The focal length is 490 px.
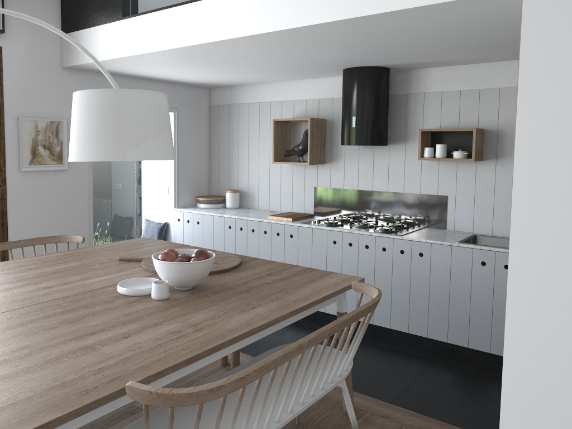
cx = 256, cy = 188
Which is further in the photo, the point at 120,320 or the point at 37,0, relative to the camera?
the point at 37,0

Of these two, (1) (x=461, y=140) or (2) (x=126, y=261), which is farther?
(1) (x=461, y=140)

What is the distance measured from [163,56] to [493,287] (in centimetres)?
300

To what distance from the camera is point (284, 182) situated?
5316 mm

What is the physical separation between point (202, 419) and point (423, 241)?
255 centimetres

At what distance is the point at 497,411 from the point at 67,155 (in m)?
3.92

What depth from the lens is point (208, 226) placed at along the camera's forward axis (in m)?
5.27

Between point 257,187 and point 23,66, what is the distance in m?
2.62

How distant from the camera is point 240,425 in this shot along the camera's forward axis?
1778mm

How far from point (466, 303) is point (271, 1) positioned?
255 centimetres

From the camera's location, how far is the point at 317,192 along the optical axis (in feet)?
16.6

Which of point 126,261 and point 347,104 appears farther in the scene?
point 347,104

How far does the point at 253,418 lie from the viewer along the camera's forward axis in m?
1.82

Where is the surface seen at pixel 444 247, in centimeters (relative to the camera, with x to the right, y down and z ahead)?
(142, 45, 374)

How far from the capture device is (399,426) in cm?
259

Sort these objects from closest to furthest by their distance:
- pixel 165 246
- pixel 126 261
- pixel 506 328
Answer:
pixel 506 328 < pixel 126 261 < pixel 165 246

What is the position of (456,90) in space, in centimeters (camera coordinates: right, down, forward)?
(168, -83, 417)

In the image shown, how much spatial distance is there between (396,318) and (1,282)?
2.91 m

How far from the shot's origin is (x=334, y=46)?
3393mm

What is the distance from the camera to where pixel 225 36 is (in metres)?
3.21

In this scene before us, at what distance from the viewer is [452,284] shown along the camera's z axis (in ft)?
12.2

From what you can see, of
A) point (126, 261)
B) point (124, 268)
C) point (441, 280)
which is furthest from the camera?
point (441, 280)

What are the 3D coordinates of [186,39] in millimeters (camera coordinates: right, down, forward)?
(-499, -1031, 3435)
